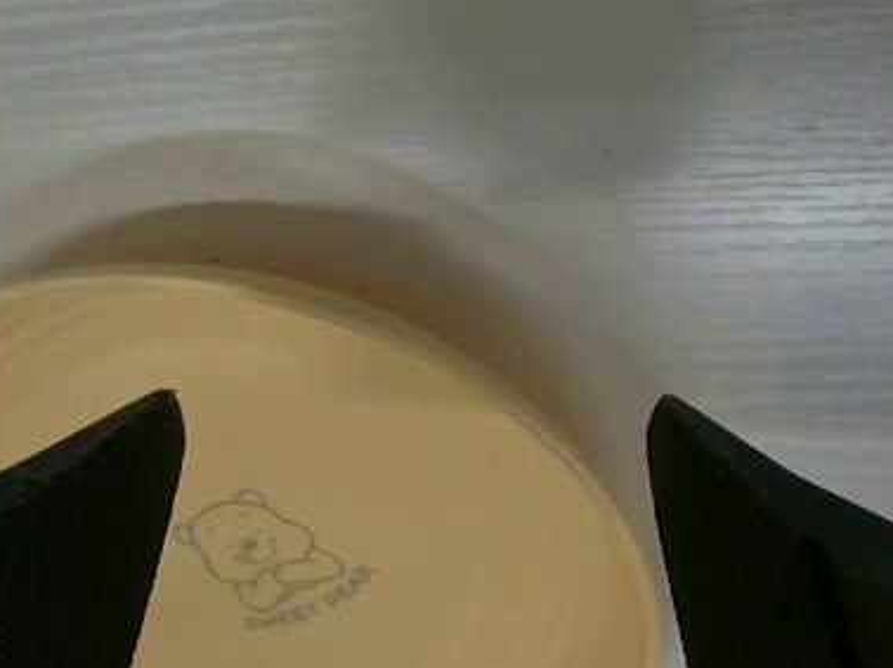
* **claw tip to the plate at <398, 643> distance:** 12.2 cm
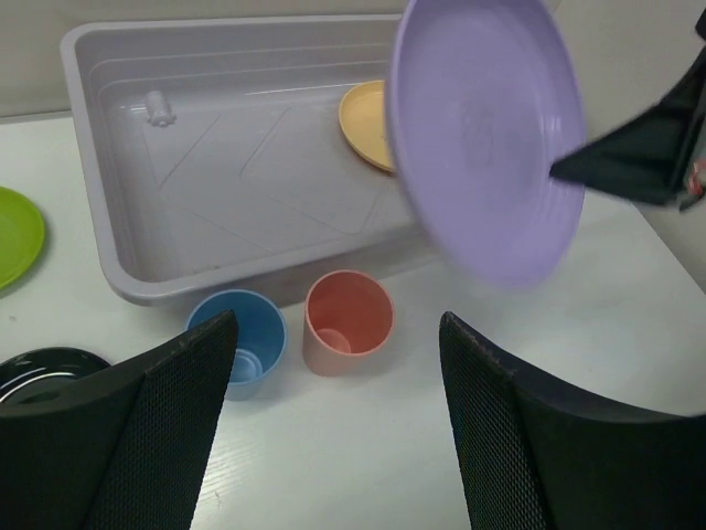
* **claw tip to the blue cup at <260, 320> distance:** 28.6 cm
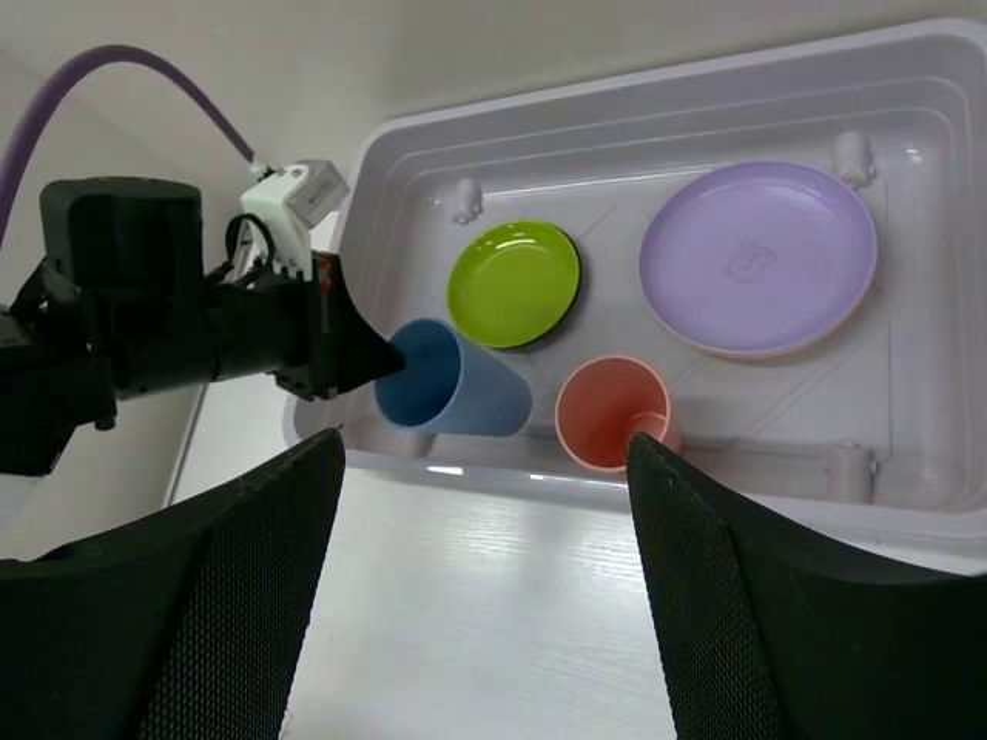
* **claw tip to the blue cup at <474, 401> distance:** 30.2 cm
